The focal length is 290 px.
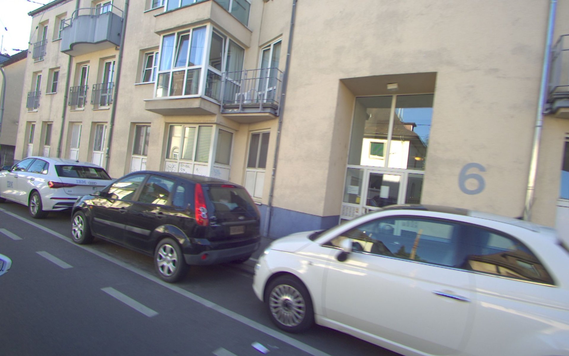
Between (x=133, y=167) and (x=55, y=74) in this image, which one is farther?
(x=55, y=74)

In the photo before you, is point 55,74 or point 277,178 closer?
point 277,178

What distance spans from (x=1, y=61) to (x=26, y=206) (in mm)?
26773

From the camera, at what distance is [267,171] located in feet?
28.1

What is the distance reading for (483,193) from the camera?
562 centimetres

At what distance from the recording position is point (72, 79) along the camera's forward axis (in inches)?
551

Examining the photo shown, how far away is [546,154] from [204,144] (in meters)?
8.41

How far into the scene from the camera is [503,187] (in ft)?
18.1

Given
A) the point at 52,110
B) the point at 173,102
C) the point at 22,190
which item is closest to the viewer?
the point at 22,190

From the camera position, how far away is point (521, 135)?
545 cm

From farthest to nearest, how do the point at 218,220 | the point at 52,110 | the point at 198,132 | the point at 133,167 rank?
1. the point at 52,110
2. the point at 133,167
3. the point at 198,132
4. the point at 218,220

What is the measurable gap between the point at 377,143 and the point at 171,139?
8.07m

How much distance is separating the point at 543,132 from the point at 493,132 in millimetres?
785

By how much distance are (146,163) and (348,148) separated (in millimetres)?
7177

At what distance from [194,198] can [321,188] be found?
12.5 ft

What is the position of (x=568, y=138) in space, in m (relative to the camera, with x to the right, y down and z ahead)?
(5.18, -0.83, 5.36)

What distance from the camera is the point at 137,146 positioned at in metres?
11.3

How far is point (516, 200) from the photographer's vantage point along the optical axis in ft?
17.9

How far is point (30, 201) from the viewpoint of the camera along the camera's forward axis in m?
6.99

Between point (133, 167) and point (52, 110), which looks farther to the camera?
point (52, 110)

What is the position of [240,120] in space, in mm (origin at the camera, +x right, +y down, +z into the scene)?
(-1403, -1965, 9080)

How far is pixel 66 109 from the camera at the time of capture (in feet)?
46.3

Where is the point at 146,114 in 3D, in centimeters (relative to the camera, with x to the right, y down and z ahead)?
(-512, -253, 1074)
